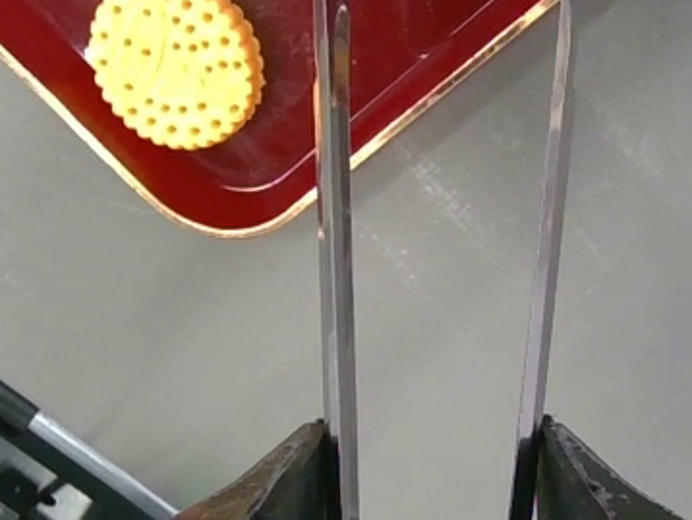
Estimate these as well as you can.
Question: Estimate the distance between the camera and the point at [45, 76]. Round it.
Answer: about 9 in

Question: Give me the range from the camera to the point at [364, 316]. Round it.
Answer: about 10 in

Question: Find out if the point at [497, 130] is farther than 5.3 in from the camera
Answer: yes

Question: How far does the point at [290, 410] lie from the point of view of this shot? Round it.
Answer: about 11 in

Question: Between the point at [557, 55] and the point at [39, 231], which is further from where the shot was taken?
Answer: the point at [39, 231]

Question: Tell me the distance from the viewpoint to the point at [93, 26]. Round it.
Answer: about 9 in

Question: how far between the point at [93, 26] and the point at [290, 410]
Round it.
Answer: about 6 in

